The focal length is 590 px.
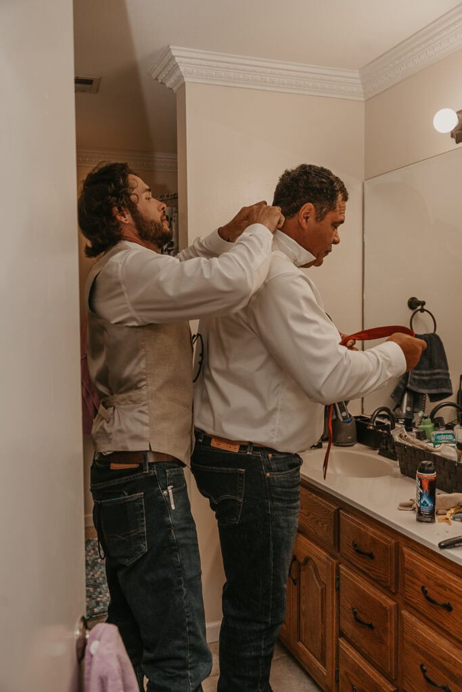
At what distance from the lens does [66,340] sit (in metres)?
0.63

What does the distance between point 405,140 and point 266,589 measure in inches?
78.4

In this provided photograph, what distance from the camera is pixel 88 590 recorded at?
3.19 m

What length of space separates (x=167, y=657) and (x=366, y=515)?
828mm

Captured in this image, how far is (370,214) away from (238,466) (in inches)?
68.8

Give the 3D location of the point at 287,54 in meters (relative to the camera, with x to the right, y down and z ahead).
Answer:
(0.24, -1.27, 2.57)

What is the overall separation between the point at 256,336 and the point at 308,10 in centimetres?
134

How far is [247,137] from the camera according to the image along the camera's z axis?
8.80 ft

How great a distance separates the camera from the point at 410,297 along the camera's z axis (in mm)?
2633

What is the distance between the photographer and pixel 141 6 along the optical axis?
2.11 meters

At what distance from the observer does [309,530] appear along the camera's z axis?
2.25m

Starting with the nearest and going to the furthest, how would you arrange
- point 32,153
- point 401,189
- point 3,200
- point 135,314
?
point 3,200 < point 32,153 < point 135,314 < point 401,189

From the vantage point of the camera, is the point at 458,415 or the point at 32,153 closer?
the point at 32,153

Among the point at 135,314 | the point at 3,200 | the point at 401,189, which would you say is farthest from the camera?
the point at 401,189

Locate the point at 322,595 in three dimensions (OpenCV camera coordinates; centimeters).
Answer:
(33, 91, 215)

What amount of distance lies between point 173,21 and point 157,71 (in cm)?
41

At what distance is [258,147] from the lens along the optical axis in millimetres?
2703

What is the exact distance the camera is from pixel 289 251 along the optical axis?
1.70 meters

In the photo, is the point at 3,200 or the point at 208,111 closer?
the point at 3,200

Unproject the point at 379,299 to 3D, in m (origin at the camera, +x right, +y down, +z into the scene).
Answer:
(0.71, -0.23, 2.83)

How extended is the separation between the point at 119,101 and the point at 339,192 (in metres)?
1.88

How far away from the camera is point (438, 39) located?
2.32 m

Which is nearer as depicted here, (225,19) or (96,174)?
(96,174)
